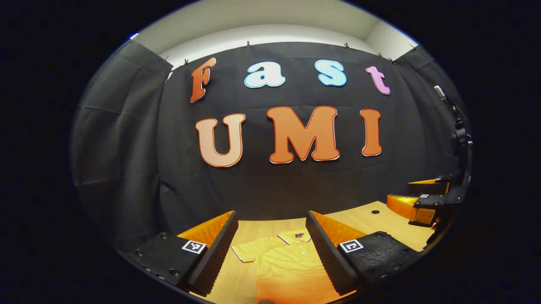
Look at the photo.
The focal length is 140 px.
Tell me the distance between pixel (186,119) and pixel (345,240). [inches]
Approx. 37.3 inches
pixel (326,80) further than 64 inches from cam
Nope
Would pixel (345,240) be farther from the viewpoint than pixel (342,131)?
Nope
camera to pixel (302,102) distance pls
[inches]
Approx. 26.9 inches
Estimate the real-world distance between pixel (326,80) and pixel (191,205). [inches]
Approx. 47.4 inches
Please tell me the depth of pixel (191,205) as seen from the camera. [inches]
Approx. 27.1 inches
